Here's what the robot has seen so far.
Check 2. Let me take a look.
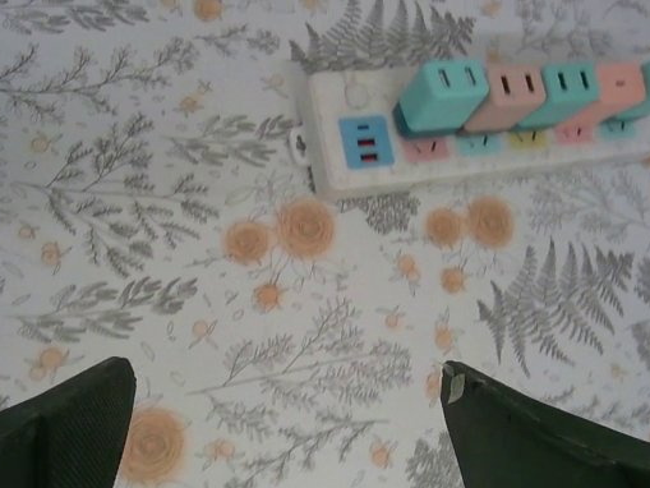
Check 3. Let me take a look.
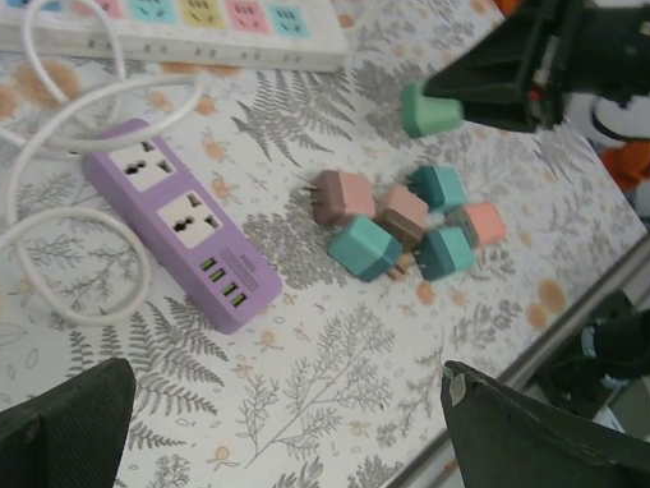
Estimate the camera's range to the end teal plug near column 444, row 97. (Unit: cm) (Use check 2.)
28.8 cm.
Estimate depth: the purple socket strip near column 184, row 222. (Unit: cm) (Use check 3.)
33.7 cm.
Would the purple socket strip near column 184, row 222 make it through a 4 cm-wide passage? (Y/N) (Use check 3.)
N.
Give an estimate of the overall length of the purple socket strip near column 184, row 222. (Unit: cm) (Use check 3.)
14.4 cm.
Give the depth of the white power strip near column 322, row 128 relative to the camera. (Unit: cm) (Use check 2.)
31.8 cm.
